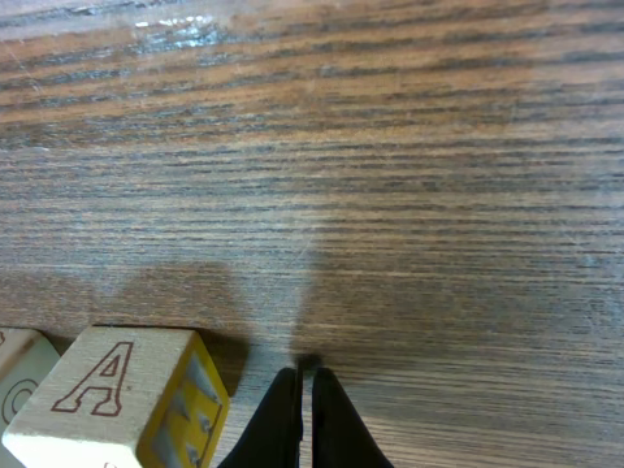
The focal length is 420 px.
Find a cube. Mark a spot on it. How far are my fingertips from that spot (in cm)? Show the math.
Where the fingertips would meet: pixel (305, 387), depth ≈ 9.5 cm
Cube: pixel (126, 407), depth ≈ 8.2 cm
Forward = object depth - fingertip depth = 8.2 - 9.5 = -1.3 cm
Right of the fingertips ≈ -3.5 cm
Down from the fingertips ≈ -0.1 cm
Distance = √(forward² + right² + down²) = √((-1.3)² + (-3.5)² + (-0.1)²) = 3.7 cm
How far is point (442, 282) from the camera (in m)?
0.076
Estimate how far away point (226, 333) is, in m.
0.095
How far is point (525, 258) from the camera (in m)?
0.069
